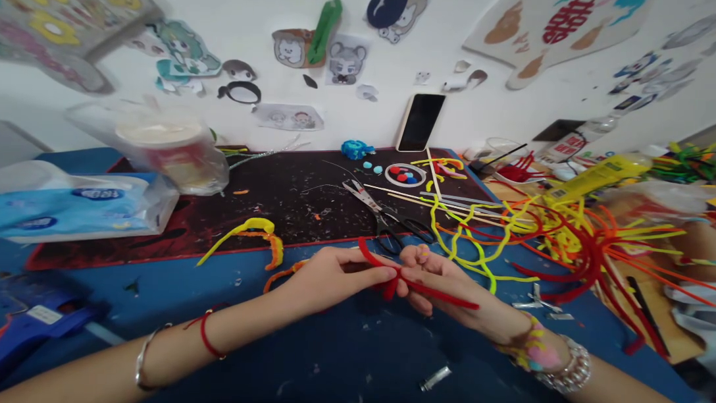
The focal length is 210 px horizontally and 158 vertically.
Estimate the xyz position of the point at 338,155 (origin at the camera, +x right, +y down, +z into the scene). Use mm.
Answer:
(-47, -142, 479)

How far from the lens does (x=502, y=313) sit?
220 mm

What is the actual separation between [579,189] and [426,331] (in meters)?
0.58

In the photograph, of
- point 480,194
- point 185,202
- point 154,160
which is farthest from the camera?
point 480,194

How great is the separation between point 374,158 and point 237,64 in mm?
330

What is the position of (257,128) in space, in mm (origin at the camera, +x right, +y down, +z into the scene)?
(-216, -208, 421)

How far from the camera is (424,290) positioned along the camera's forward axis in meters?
0.21

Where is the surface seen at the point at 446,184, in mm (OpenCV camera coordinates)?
(190, -49, 462)

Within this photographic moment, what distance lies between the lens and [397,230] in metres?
0.35

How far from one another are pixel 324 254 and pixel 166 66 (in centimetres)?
43.2

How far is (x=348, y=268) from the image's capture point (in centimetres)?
24.2

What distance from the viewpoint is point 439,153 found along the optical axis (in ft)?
1.83

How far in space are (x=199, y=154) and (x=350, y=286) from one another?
0.887ft

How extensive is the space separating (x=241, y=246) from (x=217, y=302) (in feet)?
0.28

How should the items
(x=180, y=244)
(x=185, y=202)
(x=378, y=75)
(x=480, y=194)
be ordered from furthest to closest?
1. (x=480, y=194)
2. (x=378, y=75)
3. (x=185, y=202)
4. (x=180, y=244)

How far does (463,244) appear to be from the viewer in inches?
14.29

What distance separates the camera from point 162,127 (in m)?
0.20

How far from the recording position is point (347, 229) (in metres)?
0.34

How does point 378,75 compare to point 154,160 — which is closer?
point 154,160

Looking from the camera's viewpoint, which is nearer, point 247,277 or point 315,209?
point 247,277

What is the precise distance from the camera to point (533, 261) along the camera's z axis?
1.231 ft

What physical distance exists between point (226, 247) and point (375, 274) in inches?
8.30

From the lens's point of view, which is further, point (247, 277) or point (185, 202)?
point (185, 202)
